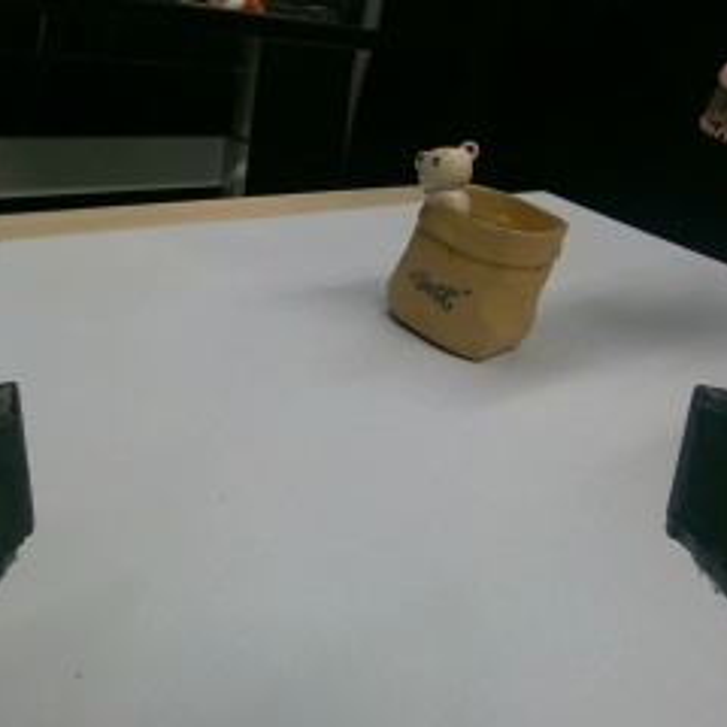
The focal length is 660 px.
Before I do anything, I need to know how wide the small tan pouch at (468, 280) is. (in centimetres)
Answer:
Best guess: 7.5 centimetres.
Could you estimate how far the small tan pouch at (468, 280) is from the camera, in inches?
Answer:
I'd estimate 13.5 inches.
